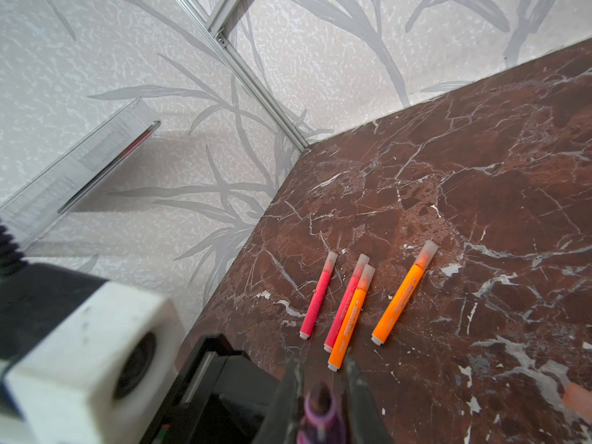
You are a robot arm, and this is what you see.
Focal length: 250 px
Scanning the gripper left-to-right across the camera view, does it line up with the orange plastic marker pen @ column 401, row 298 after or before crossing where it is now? after
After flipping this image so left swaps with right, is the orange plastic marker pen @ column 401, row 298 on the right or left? left
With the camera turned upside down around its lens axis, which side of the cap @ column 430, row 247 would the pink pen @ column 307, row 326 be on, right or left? right
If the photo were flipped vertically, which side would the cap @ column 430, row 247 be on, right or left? right
